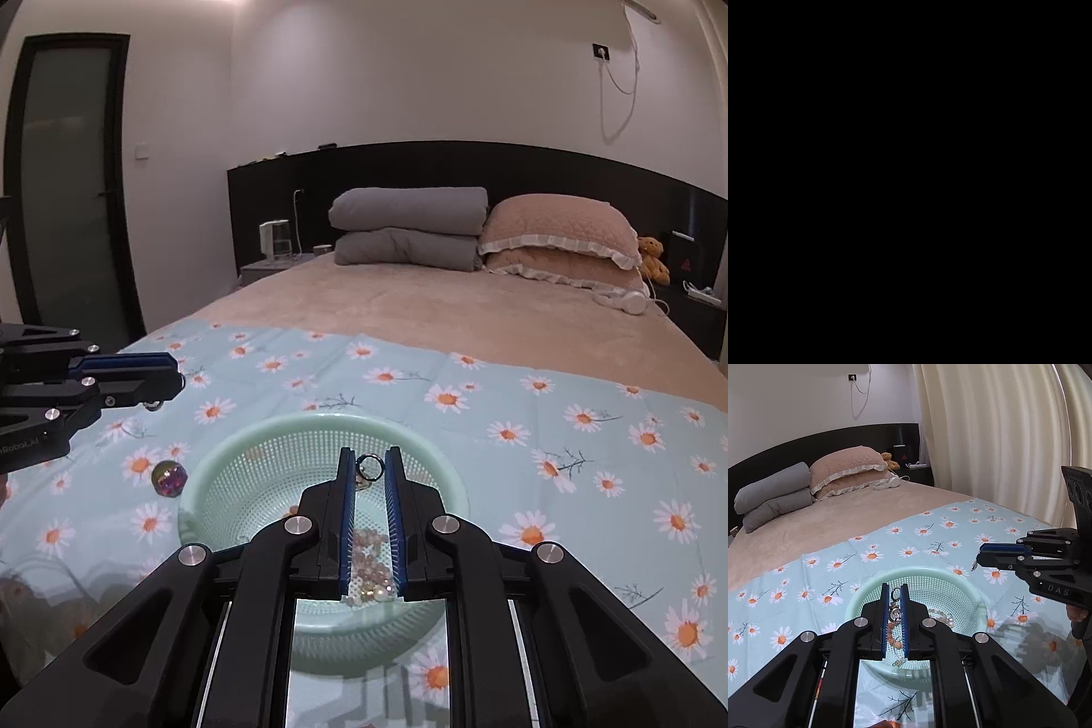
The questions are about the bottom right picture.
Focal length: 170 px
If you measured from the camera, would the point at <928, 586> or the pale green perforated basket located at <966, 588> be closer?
The closer one is the pale green perforated basket located at <966, 588>.
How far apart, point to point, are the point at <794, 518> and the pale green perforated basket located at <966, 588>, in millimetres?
Best guess: 1022 millimeters.
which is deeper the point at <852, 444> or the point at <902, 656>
The point at <852, 444> is further away.
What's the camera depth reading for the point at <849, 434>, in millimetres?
I'd say 1364 millimeters.
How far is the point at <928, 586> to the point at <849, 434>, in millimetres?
Looks like 1680 millimeters.
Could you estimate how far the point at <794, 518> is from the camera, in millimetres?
It's 872 millimeters away.
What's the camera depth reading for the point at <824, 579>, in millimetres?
The point at <824, 579> sits about 392 millimeters away.
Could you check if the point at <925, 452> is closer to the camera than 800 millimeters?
Nope
